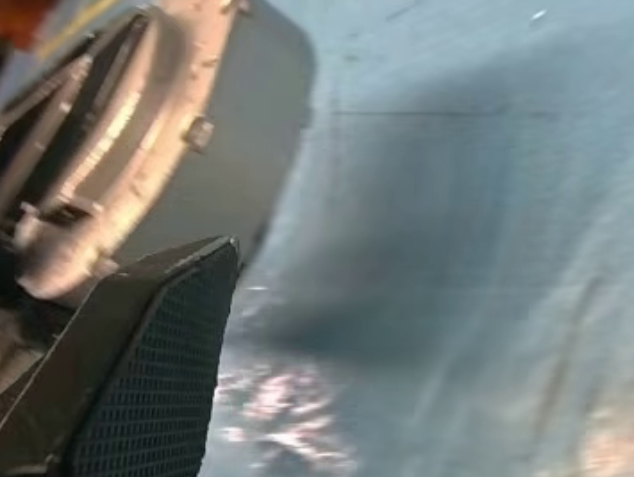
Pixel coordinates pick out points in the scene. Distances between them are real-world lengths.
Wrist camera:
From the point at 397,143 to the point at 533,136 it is 57 mm.
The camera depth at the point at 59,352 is 73 mm.
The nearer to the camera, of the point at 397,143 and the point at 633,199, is the point at 633,199.
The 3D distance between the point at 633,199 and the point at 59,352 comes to 127 mm.
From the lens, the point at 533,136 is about 184 mm away.
